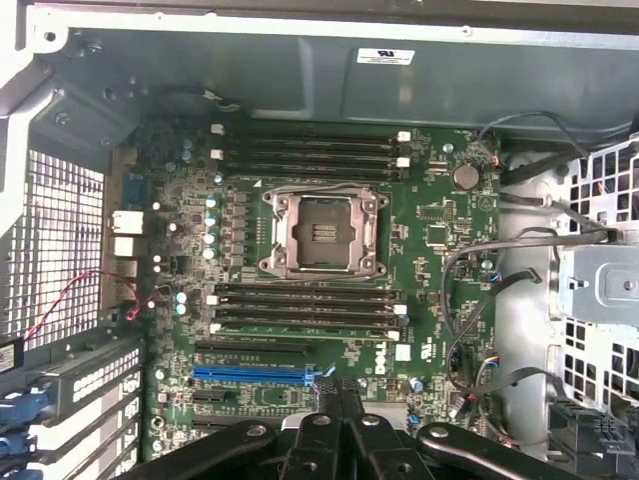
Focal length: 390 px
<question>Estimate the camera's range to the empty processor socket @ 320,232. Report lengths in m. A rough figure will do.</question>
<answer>~0.32 m</answer>
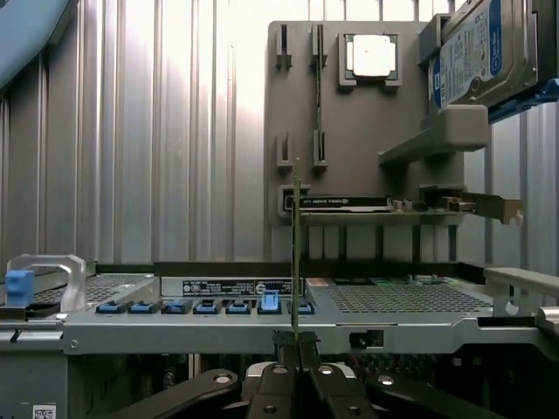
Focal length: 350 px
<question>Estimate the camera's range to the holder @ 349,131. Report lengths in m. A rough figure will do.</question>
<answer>~0.36 m</answer>
